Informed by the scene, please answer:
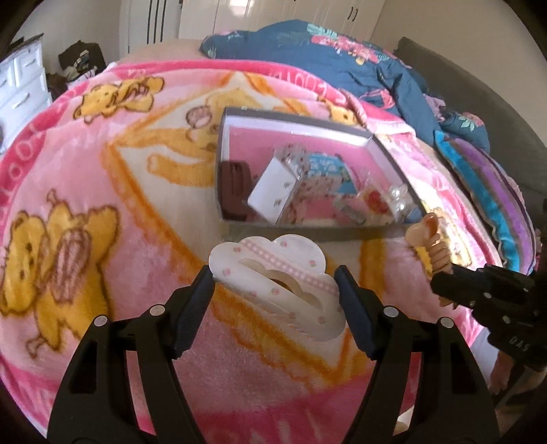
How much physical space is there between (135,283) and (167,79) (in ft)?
1.556

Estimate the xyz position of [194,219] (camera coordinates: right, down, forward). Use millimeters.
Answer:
(-84, 2, 211)

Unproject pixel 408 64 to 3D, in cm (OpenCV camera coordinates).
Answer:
(126.5, -144.6, 126.5)

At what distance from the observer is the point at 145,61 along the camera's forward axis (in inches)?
22.48

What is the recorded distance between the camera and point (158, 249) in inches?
7.15

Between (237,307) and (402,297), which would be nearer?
(237,307)

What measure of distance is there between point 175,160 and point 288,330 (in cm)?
24.1

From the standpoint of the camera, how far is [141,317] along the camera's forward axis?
6.6 centimetres

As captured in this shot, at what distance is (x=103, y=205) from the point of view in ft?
0.606

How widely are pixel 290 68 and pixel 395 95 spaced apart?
38.8 cm

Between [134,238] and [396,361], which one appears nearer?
[396,361]

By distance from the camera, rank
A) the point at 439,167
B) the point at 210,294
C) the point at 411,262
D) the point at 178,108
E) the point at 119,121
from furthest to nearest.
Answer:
the point at 439,167 → the point at 178,108 → the point at 119,121 → the point at 411,262 → the point at 210,294

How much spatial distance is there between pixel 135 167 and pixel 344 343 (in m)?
0.313

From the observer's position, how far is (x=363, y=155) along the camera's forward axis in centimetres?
37.8

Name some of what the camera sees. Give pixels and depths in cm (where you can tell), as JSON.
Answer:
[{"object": "dark blue floral duvet", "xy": [335, 61], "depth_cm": 45.5}, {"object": "striped pillow", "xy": [492, 191]}, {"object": "pink bear-print blanket", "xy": [103, 171], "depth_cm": 20.6}, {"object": "grey box", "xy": [297, 118], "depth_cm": 34.0}]

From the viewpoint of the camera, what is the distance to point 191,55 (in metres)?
0.668

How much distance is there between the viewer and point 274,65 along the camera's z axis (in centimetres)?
45.3

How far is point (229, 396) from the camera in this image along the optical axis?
0.384 feet
